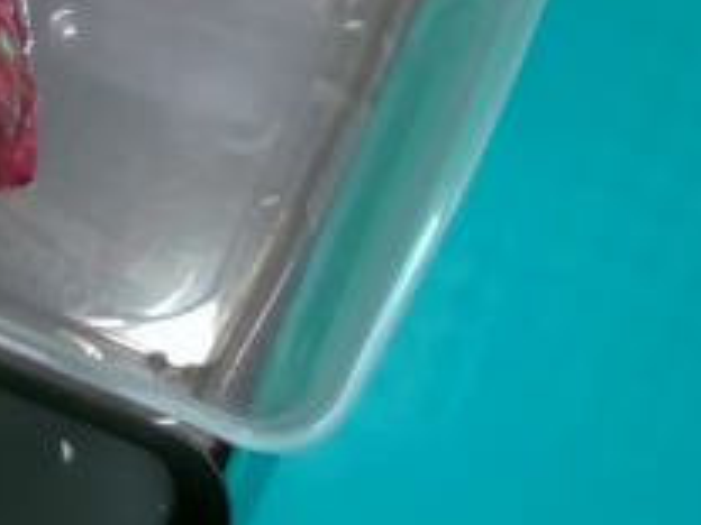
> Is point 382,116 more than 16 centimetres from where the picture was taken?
Yep
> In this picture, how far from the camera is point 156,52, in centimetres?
33.7 centimetres.
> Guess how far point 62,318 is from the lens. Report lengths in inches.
It's about 12.7 inches away.
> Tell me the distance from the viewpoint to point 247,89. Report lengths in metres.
Point 247,89 sits about 0.344 metres away.
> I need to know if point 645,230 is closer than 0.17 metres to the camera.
Nope
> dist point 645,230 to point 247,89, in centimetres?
14.0 centimetres or so.
